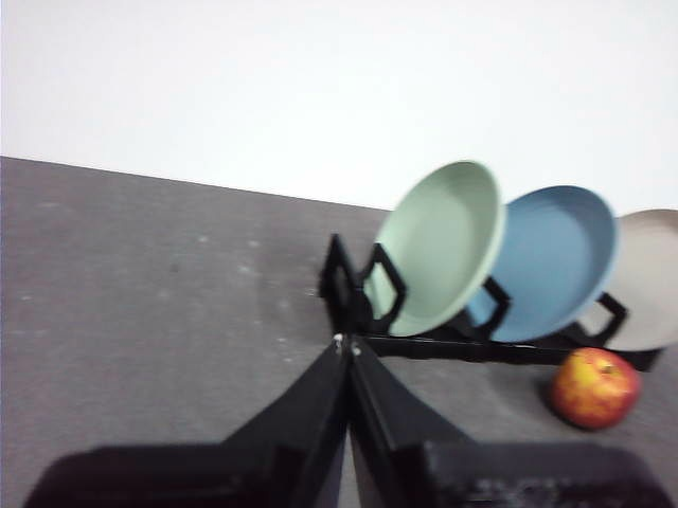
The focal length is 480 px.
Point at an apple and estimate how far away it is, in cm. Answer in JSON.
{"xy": [596, 385], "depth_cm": 43.4}
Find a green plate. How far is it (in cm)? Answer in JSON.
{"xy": [441, 237], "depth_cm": 52.7}
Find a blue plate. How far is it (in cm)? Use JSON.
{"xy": [558, 249], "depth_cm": 53.8}
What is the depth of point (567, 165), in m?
0.920
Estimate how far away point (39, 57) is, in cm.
65.0
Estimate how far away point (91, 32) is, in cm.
65.0
